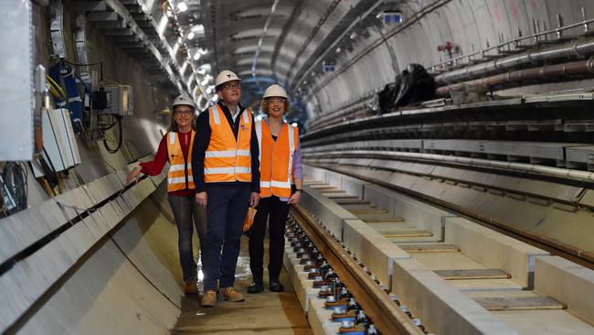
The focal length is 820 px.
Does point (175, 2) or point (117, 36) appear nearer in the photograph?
point (117, 36)

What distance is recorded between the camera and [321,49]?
29.7 m

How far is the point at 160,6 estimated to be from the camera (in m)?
16.8

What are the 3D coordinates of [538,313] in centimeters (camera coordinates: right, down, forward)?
(168, 101, 573)

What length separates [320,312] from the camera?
5.98 m

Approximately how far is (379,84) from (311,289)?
2101 cm

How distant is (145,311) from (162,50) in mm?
12132

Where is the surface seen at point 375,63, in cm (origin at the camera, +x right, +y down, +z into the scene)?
(260, -345, 2736)

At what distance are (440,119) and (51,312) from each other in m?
12.1

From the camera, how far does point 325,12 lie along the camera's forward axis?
78.5 ft

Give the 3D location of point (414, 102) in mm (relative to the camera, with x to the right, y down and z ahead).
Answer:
(2672, -1487, 18734)

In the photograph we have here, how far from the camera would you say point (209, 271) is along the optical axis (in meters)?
7.22

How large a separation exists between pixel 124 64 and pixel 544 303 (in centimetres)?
1041

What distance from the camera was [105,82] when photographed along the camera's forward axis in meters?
11.4

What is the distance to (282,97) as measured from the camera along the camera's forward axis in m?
7.66

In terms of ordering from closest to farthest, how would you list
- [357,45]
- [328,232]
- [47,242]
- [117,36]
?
1. [47,242]
2. [328,232]
3. [117,36]
4. [357,45]

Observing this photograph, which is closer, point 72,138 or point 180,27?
point 72,138

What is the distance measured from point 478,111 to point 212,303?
6.98 meters

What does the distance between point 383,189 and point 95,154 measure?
6.03 m

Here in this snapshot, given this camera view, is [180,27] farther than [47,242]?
Yes

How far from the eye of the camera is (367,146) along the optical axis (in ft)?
81.4

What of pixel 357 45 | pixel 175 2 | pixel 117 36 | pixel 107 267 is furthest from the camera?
pixel 357 45

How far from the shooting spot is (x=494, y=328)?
14.0 ft
